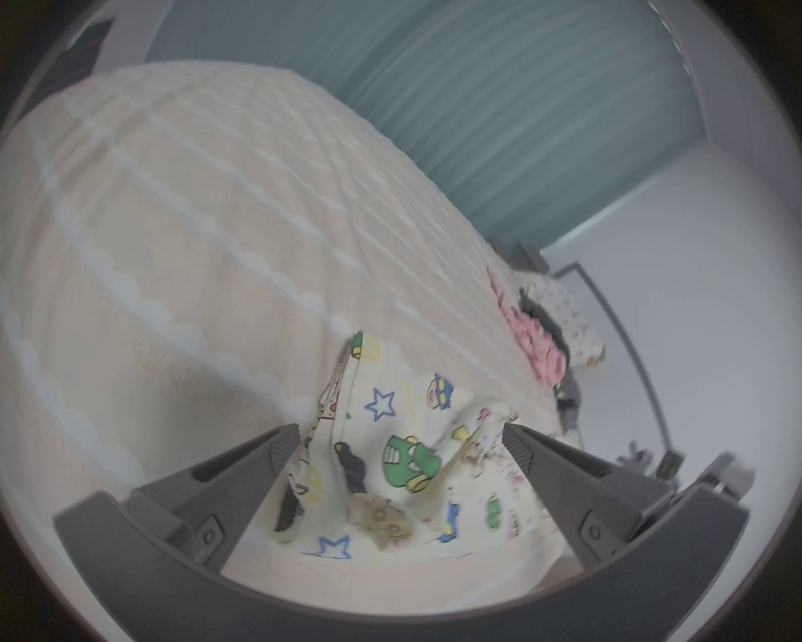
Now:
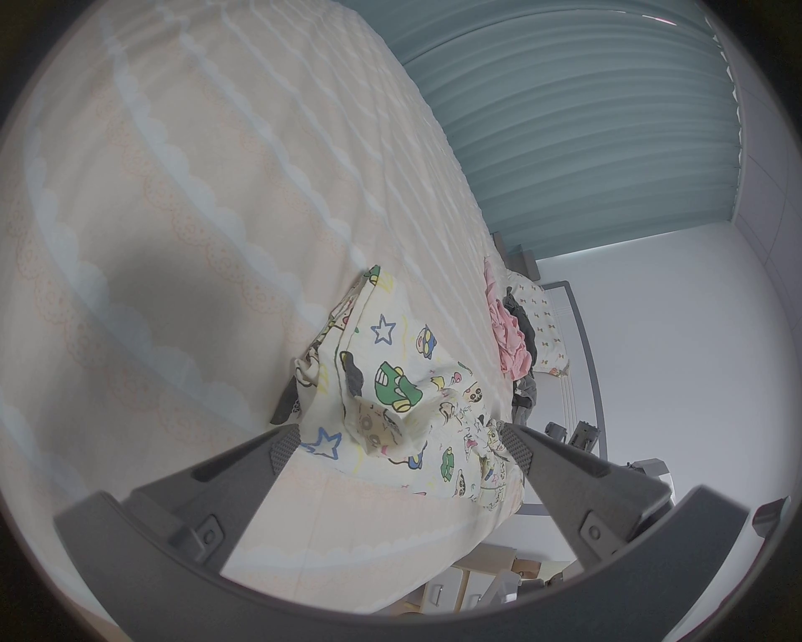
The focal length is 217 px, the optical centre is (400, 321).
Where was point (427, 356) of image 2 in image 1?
[446, 406]
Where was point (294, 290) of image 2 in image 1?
[271, 389]
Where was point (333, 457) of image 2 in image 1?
[346, 557]
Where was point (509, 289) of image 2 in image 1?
[521, 290]
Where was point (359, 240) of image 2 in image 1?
[337, 307]
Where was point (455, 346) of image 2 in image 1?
[477, 380]
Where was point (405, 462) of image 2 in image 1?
[434, 539]
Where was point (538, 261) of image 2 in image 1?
[542, 252]
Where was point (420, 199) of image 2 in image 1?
[401, 235]
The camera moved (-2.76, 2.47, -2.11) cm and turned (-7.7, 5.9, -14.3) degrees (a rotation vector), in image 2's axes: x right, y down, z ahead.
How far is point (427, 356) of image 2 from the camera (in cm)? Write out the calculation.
In image 1: (446, 406)
Lens distortion: small
Corrected for the turn = (446, 406) rotated by (7.7, -5.9, 14.3) degrees = (404, 379)
Shift in x = 404 - 427 = -23 px
Pixels from centre = 404 - 400 = 4 px
Depth = (focal length × move right - pixels from centre × move ahead) / shift = (217 × (-2.76) - 4 × (-2.11)) / (-23) = (-598.92 - (-8.44)) / (-23) = -590.48 / (-23) = 25.7 cm
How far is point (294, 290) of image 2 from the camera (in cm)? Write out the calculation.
In image 1: (271, 389)
Lens distortion: too large to triangulate
Estimated depth ≈ 13.4 cm
